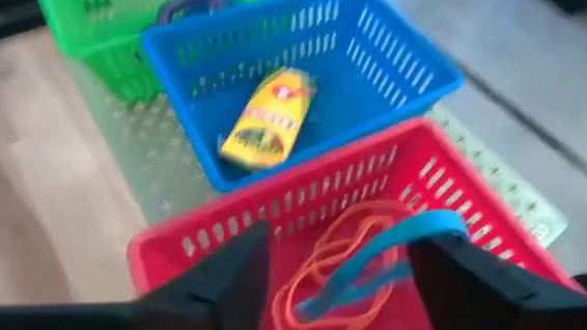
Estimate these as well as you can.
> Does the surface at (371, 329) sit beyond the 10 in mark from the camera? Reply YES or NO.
NO
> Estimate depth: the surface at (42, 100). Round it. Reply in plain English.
I'd estimate 16 in.
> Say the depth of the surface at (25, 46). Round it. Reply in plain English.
Around 18 in.
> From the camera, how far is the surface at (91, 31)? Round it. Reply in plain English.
That's 10 in.
